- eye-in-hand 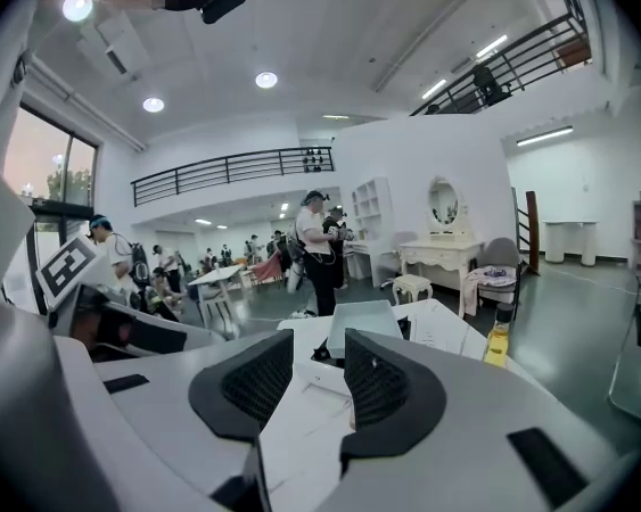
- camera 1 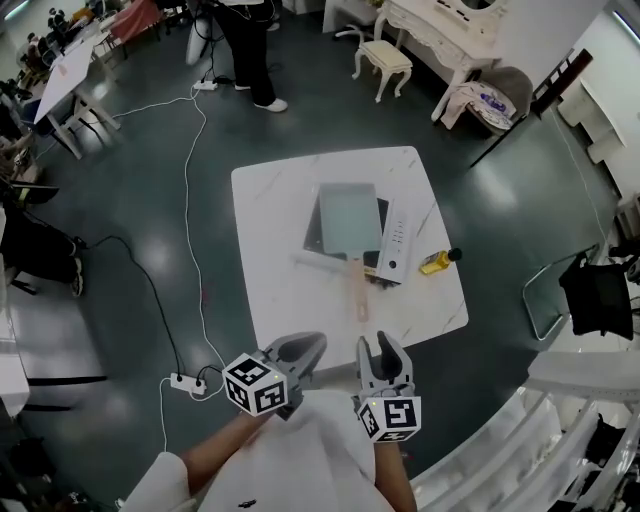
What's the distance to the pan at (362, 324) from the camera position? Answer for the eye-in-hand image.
0.44 m.
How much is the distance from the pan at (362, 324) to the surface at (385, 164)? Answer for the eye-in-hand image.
3.00 m.
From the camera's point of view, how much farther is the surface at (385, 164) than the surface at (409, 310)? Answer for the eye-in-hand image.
2.00 m.
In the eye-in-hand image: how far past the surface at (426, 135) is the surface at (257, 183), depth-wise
2.37 m.
